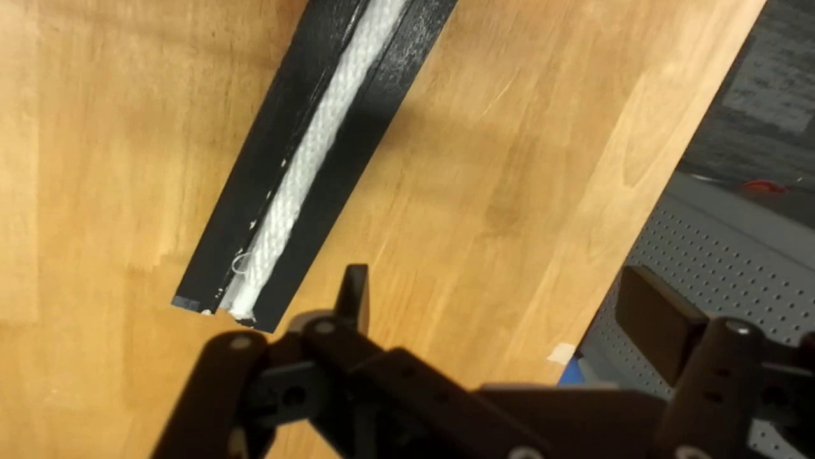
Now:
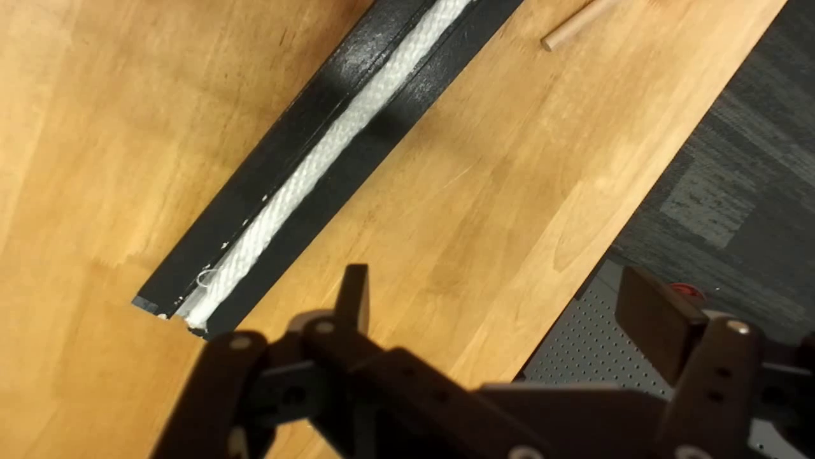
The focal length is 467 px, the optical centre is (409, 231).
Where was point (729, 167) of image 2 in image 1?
[798, 39]
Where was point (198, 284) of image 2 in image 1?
[235, 272]
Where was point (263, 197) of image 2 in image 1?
[282, 162]
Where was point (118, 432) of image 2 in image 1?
hidden
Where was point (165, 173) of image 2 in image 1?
[177, 160]
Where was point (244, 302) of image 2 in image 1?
[287, 283]
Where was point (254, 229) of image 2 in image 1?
[279, 200]
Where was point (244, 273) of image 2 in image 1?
[280, 251]
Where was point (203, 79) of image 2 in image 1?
[190, 43]
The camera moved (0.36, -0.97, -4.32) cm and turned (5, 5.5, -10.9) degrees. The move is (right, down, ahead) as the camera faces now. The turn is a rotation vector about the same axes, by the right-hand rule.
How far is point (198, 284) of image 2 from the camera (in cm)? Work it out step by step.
In image 1: (235, 272)
Lens distortion: small
With the camera's turn undone = (235, 272) rotated by (-5, -5.5, 10.9) degrees = (171, 276)
Disparity in x = 171 - 198 = -27 px
Pixels from centre = 171 - 409 = -238 px
Depth = (focal length * move right - pixels from centre * move ahead) / disparity = (467 * 0.36 - (-238) * (-4.32)) / (-27) = (168.12 - 1028.16) / (-27) = -860.04 / (-27) = 31.9 cm
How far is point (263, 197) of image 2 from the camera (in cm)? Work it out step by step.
In image 1: (282, 162)
Lens distortion: small
With the camera's turn undone = (282, 162) rotated by (-5, -5.5, 10.9) degrees = (246, 174)
Disparity in y = 174 - 197 = -23 px
Pixels from centre = 174 - 231 = -57 px
Depth = (focal length * move down - pixels from centre * move ahead) / disparity = (467 * (-0.97) - (-57) * (-4.32)) / (-23) = (-452.99 - 246.24) / (-23) = -699.23 / (-23) = 30.4 cm
